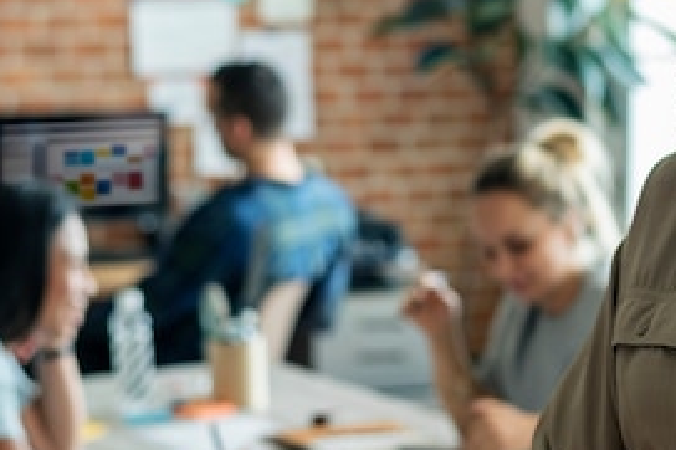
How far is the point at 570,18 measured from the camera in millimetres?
6592

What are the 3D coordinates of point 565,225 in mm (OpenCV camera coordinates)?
(390, 0, 3694)

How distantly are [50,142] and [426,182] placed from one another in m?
1.38

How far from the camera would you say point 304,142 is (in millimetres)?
6874

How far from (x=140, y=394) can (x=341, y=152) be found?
9.49 ft

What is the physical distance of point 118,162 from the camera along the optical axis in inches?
250

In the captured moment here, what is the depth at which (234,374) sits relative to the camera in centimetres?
411

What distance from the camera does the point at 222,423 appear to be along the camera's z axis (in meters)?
3.98

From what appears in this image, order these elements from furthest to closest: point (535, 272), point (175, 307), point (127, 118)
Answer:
point (127, 118) > point (175, 307) > point (535, 272)

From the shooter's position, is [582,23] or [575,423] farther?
[582,23]

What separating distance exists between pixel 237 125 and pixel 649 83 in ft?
5.78

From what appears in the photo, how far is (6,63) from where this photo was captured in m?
6.40

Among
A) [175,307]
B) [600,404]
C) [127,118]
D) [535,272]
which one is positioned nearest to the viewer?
[600,404]

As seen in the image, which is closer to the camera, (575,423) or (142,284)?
(575,423)

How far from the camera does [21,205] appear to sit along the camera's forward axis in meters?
3.44

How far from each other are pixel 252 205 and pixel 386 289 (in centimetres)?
132

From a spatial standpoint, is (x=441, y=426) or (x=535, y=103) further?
(x=535, y=103)

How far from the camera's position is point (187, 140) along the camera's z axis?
6.63m

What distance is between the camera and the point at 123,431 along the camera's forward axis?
12.9 ft

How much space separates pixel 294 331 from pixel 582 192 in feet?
4.99

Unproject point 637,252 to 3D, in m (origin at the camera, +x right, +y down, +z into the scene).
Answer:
(0.24, 0.02, 1.72)

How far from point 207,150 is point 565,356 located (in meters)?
3.08

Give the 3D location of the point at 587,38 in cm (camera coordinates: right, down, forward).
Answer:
(78, -58, 669)
